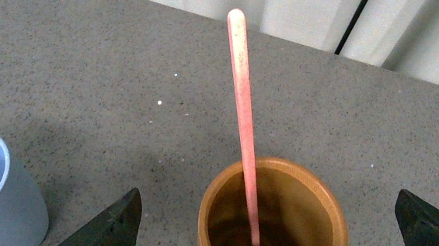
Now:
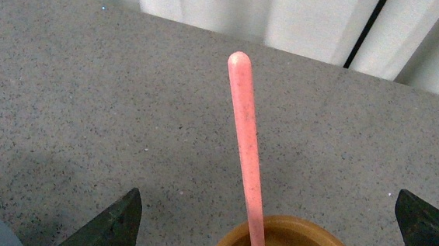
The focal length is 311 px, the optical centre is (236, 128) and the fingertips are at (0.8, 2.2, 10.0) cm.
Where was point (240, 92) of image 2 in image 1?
[236, 42]
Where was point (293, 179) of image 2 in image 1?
[284, 150]
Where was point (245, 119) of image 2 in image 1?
[240, 64]
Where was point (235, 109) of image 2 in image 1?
[231, 57]
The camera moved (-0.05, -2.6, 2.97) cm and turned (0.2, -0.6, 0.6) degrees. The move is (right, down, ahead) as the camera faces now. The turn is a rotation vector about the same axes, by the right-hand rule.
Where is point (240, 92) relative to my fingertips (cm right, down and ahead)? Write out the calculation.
Match in image 1: (236, 42)
Lens distortion: small
Without the rotation = (236, 42) rotated by (-0.2, 0.6, -0.6) degrees = (238, 43)
Parallax in y = 43 - 92 = -49 px
Pixels from centre = 43 - 128 = -85 px
Depth = (focal length × move down - pixels from centre × move ahead) / parallax = (311 × (-2.6) - (-85) × 2.97) / (-49) = (-808.6 - (-252.45)) / (-49) = -556.15 / (-49) = 11.3 cm
Right of the camera = (x - centre x) × depth / focal length = (240 - 236) × 11.3 / 311 = 0.1 cm
Down from the camera = (y - centre y) × depth / focal length = (92 - 128) × 11.3 / 311 = -1.3 cm
Offset = (right, down, depth) - fingertips = (0.1, -1.3, 11.3) - (0.8, 2.2, 10.0) = (-0.7, -3.5, 1.3) cm
Would the fingertips close on that exact spot? no
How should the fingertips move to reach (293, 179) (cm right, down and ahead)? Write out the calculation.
Match in image 1: (284, 150)
Lens distortion: small
Without the rotation = (284, 150) rotated by (-0.2, 0.6, -0.6) degrees = (288, 151)
Parallax in y = 151 - 179 = -28 px
Pixels from centre = 151 - 128 = 23 px
Depth = (focal length × move down - pixels from centre × move ahead) / parallax = (311 × (-2.6) - 23 × 2.97) / (-28) = (-808.6 - 68.31) / (-28) = -876.91 / (-28) = 31.3 cm
Right of the camera = (x - centre x) × depth / focal length = (293 - 236) × 31.3 / 311 = 5.7 cm
Down from the camera = (y - centre y) × depth / focal length = (179 - 128) × 31.3 / 311 = 5.1 cm
Offset = (right, down, depth) - fingertips = (5.7, 5.1, 31.3) - (0.8, 2.2, 10.0) = (4.9, 2.9, 21.3) cm
Would the fingertips close on that exact spot? no
